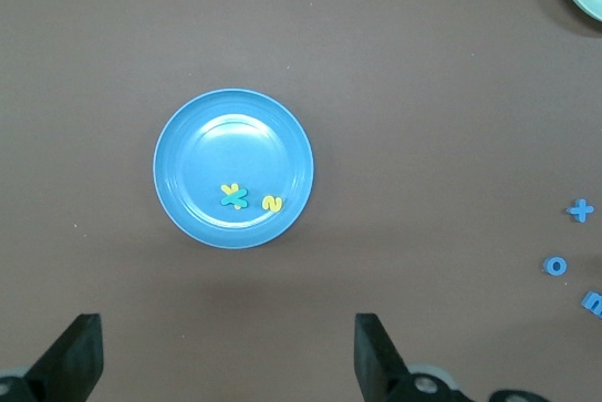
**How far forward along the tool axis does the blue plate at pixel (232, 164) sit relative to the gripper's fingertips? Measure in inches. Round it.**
15

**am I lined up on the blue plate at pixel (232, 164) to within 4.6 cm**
yes

